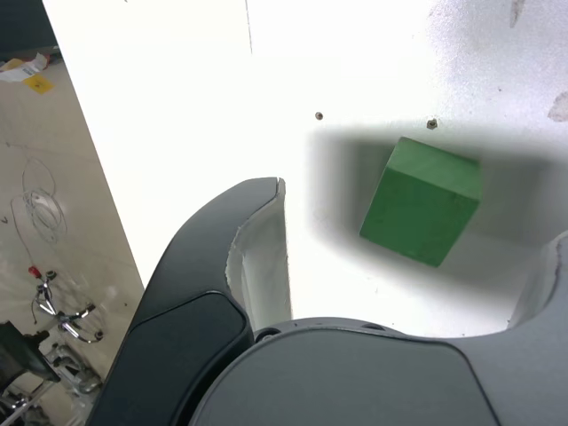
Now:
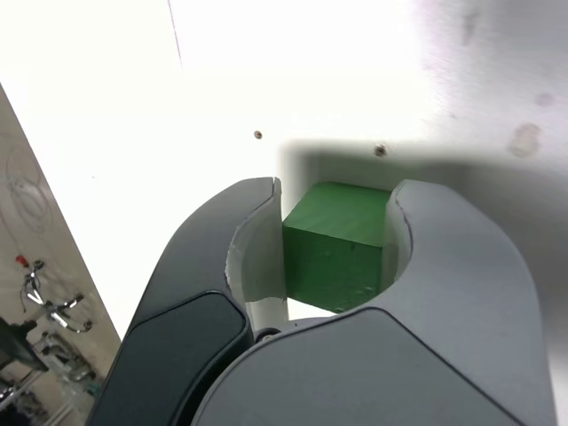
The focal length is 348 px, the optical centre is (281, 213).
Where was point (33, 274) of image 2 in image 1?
[45, 285]
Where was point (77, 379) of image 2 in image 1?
[87, 391]
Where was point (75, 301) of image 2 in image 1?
[87, 311]
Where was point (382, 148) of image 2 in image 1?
[433, 121]
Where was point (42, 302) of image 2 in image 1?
[54, 312]
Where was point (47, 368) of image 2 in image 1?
[59, 379]
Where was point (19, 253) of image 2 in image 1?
[32, 264]
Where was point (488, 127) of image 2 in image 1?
[531, 97]
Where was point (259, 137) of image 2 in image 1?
[320, 117]
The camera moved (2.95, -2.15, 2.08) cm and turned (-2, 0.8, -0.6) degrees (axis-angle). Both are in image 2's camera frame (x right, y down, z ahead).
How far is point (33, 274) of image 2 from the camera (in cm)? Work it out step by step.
In image 1: (45, 285)
Lens distortion: small
Corrected for the turn = (45, 285) rotated by (2, -0.8, 0.6) degrees = (39, 271)
Disparity in x = 39 − 33 = 6 px, too small to triangulate
Depth by eye ≈ 237.5 cm
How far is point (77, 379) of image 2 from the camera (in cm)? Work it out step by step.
In image 1: (87, 391)
Lens distortion: small
Corrected for the turn = (87, 391) rotated by (2, -0.8, 0.6) degrees = (82, 375)
Disparity in x = 82 − 77 = 5 px, too small to triangulate
Depth by eye ≈ 300.7 cm
